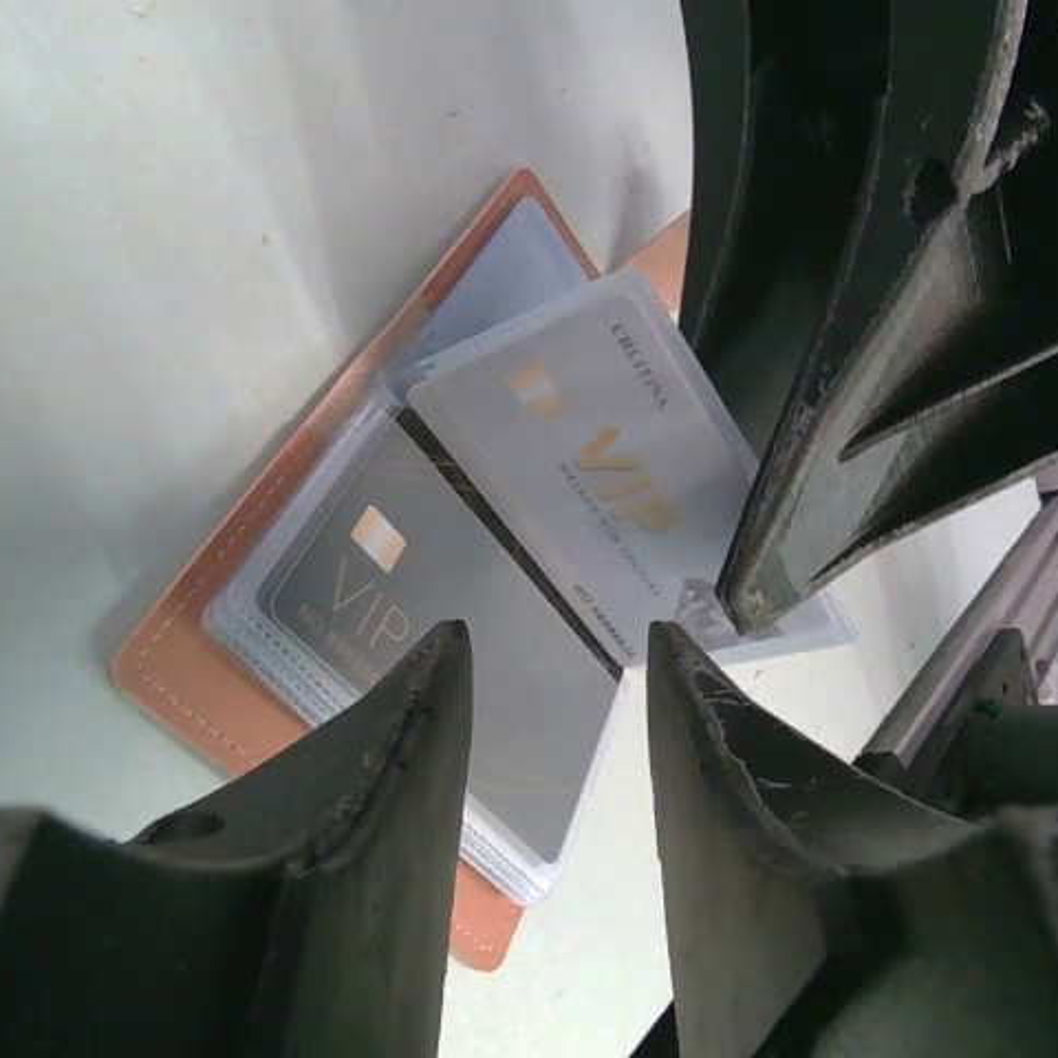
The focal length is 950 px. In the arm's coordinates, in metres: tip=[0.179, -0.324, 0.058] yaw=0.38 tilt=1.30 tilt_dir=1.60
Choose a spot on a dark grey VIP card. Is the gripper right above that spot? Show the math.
Dark grey VIP card: at (408, 560)
Going straight down, the gripper lands at: (351, 668)
Gap right in the image: about 0.003 m
Gap up in the image: about 0.019 m
Image right, in the arm's axes = (cos(yaw), sin(yaw)) = (cos(0.38), sin(0.38)) = (0.929, 0.371)
Image up, in the arm's axes = (-sin(yaw), cos(yaw)) = (-0.371, 0.929)
Move = gap right * image right + gap up * image up = 0.003 * (0.929, 0.371) + 0.019 * (-0.371, 0.929) = (-0.004, 0.019) m
Goal = tip + move = (0.179, -0.324) + (-0.004, 0.019) = (0.175, -0.305) m
Distance to move = sqrt((-0.004)^2 + 0.019^2) = 0.019 m
Lined up (within 0.02 m)? 0.019 < 0.02, so yes
